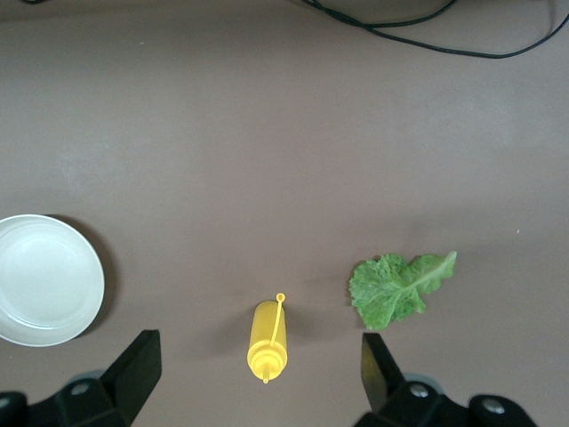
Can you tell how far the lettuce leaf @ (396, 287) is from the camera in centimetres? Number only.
52.9

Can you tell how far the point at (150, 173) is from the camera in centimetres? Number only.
51.6

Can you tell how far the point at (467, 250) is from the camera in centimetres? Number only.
55.2

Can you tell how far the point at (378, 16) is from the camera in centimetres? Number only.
50.9

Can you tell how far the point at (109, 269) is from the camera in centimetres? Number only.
52.8

